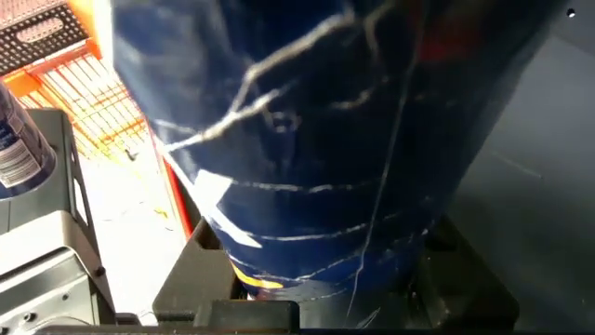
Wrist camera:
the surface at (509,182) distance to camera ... 17.7 cm.
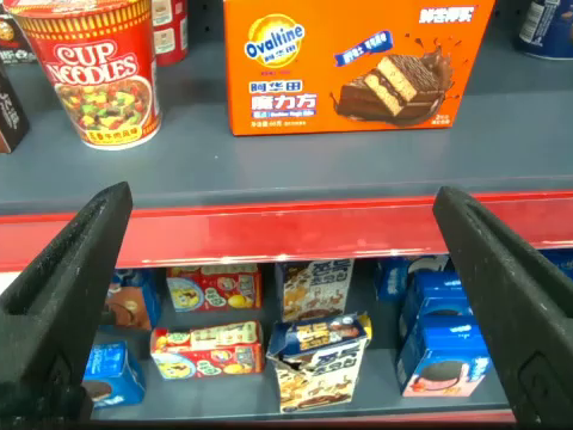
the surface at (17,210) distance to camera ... 24.2 cm.
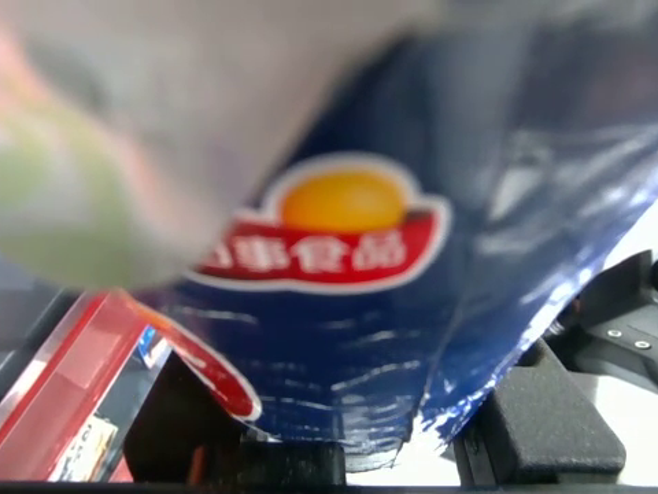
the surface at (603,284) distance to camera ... 27.2 cm.
